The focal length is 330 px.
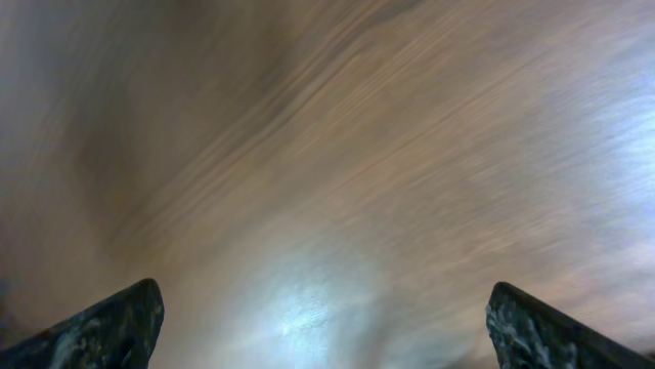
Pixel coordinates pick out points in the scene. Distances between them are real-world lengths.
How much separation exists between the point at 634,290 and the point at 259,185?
1.009ft

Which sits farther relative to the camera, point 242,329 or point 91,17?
point 242,329

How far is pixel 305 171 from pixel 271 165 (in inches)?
1.34

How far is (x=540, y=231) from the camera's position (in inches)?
9.66

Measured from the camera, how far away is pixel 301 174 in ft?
0.980

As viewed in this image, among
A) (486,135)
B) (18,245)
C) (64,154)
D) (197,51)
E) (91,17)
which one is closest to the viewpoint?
(486,135)

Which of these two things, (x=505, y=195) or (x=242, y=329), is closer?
(x=505, y=195)

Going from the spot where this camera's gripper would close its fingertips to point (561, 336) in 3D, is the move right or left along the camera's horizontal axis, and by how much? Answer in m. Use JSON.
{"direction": "right", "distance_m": 0.049}

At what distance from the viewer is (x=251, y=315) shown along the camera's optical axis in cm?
39.6

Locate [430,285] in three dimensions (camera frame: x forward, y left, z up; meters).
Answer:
(0.296, -0.094, -0.091)

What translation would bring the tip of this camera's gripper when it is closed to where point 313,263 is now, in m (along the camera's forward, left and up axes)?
(0.238, 0.011, -0.046)

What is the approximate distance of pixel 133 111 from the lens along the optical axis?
0.342 metres

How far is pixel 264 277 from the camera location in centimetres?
36.4

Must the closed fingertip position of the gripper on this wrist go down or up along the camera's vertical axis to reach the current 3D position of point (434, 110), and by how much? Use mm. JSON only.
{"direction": "up", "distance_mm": 88}

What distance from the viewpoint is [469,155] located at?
0.243m

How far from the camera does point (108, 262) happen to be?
18.18 inches

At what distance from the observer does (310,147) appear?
28.5 centimetres

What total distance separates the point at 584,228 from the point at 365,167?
0.535 feet

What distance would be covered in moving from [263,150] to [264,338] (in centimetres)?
24.2

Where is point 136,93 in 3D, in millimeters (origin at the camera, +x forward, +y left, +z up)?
(332, 189, 90)

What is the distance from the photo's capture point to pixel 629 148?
20.8cm

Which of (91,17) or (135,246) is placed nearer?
(91,17)

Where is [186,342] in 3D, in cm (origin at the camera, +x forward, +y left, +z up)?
(46.7, 19.5, -22.6)

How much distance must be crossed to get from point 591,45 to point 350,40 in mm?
149

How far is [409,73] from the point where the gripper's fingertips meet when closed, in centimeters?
19.1

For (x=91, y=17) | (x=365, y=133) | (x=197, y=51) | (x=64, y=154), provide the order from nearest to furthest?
1. (x=365, y=133)
2. (x=197, y=51)
3. (x=91, y=17)
4. (x=64, y=154)

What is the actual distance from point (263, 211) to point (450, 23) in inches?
8.90
